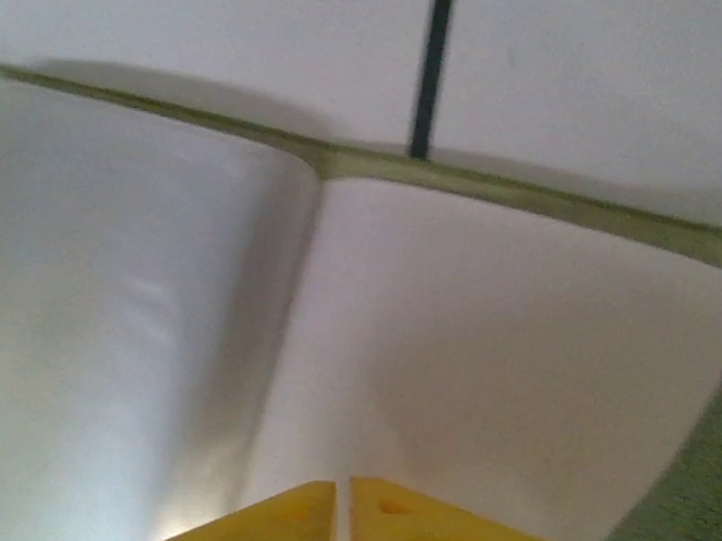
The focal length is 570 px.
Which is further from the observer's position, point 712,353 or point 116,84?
point 116,84

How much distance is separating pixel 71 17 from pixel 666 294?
4.93 inches

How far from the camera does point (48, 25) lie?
0.387 ft

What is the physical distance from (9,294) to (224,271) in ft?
0.150

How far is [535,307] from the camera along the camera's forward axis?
0.320 ft

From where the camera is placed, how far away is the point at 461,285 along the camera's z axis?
0.100 m

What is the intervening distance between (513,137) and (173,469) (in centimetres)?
8.7

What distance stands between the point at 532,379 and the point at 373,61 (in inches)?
2.46

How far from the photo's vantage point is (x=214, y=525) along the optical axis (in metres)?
0.072

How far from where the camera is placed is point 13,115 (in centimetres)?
11.9

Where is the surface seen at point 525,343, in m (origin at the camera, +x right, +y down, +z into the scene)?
(0.028, 0.012, 0.098)

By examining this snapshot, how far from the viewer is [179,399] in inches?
4.13

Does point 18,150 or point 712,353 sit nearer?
point 712,353

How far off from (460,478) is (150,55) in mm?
100

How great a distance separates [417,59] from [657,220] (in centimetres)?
4.9

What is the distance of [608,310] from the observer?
96 millimetres

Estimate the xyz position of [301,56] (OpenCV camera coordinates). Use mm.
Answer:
(-11, -40, 107)

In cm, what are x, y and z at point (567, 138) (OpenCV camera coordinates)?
(3.4, -2.2, 9.8)

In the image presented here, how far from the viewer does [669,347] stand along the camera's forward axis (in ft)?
0.307

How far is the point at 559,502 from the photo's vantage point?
3.62 inches
